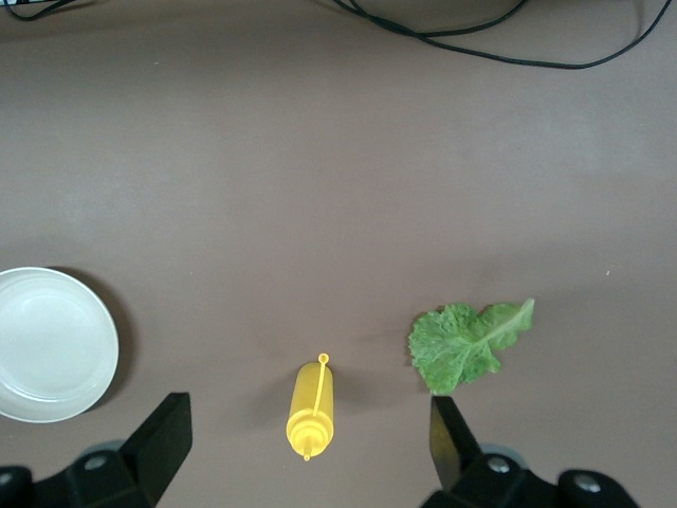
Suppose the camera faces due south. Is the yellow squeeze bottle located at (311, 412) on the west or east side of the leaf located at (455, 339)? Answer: east
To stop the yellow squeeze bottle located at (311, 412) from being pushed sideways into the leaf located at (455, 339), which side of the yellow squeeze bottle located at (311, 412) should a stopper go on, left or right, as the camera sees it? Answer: right
